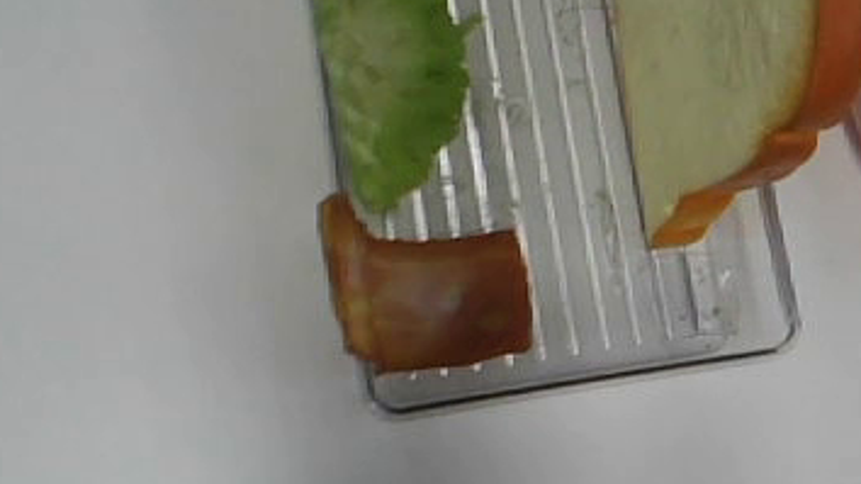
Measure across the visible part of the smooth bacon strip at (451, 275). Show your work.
Physical size ≈ 6.3 cm
Opposite edges: (331, 286), (524, 270)
Apparent size = √((524 − 331)² + (286 − 270)²) = 194 px
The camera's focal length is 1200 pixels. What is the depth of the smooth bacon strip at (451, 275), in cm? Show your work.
Distance from the camera = focal length × physical size / apparent size = 1200 × 6.3 / 194 = 39.0 cm
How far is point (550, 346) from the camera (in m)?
0.40
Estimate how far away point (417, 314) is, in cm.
39.0
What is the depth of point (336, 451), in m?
0.38
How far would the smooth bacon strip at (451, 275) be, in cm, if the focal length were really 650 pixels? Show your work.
Distance from the camera = focal length × physical size / apparent size = 650 × 6.3 / 194 = 21.1 cm
